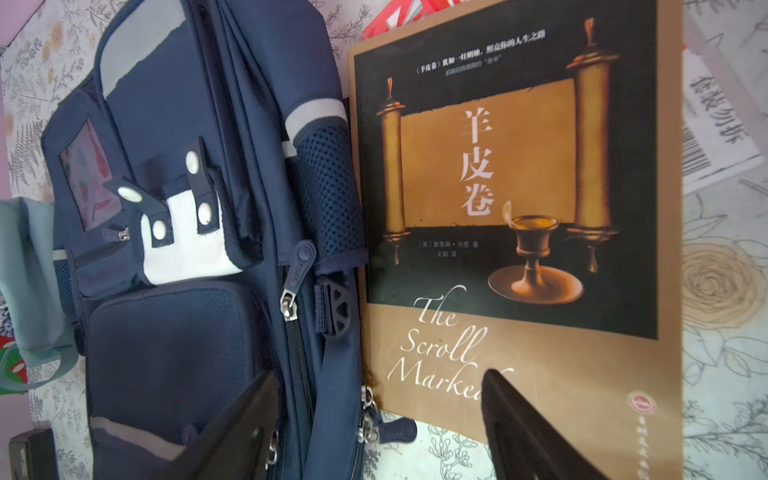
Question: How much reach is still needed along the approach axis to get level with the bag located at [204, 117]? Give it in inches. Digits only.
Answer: 4.8

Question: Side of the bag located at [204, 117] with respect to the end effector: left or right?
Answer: left

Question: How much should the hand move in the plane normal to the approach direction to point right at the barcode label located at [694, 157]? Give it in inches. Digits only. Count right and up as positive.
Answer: (+5.3, +2.5)

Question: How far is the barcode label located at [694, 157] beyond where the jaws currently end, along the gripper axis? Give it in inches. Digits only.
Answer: 2.1

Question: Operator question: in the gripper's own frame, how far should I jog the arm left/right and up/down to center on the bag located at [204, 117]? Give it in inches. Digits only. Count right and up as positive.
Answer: (-4.3, +2.9)

